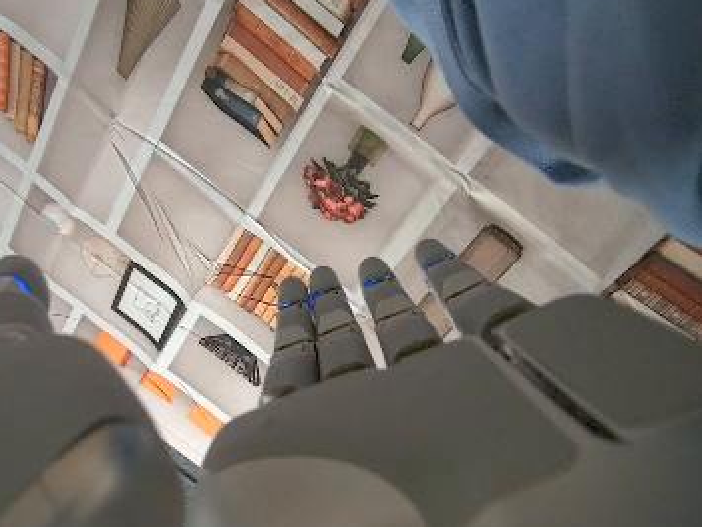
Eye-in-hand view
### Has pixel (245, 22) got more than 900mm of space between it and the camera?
Nope

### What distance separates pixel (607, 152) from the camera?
119mm

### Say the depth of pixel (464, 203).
581mm

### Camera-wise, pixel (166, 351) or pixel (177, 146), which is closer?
Pixel (177, 146)

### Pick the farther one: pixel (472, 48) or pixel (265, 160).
Pixel (265, 160)

